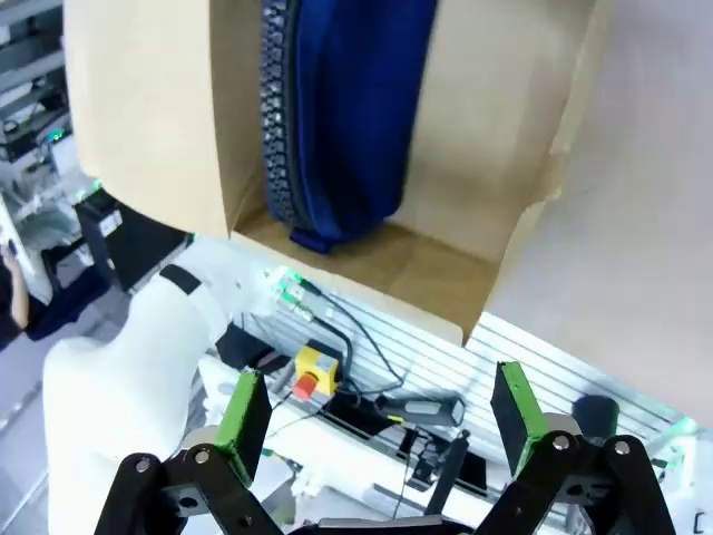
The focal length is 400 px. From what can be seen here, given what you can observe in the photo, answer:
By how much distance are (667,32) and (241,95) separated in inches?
10.00

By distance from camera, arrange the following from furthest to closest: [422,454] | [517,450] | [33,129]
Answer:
[33,129]
[422,454]
[517,450]

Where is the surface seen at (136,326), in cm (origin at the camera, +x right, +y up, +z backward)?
(-23.7, -5.3, -39.3)

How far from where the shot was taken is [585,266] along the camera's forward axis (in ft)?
0.848

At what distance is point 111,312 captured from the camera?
2948 mm

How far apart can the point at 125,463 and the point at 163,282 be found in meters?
0.389

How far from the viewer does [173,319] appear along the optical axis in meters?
0.420

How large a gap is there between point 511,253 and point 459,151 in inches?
3.44

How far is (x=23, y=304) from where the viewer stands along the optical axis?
176.0cm

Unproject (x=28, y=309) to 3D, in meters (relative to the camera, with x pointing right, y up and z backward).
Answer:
(-1.896, -0.189, -1.803)

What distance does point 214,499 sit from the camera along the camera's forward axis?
3.40 inches

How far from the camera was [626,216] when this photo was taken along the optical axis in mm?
221

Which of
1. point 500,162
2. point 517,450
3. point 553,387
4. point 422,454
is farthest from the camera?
point 422,454

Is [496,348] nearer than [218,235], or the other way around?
[218,235]

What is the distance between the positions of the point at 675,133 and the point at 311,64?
0.682 feet

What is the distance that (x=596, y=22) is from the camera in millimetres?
118

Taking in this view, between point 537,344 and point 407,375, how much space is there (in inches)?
9.69

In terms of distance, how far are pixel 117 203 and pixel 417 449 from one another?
166.2 cm

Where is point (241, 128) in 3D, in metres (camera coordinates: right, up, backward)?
(-0.074, 0.095, -0.242)

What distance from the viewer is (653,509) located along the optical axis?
0.068m

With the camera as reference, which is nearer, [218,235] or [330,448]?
[218,235]

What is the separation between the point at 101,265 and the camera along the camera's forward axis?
1.790m

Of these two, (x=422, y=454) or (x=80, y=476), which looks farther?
(x=422, y=454)
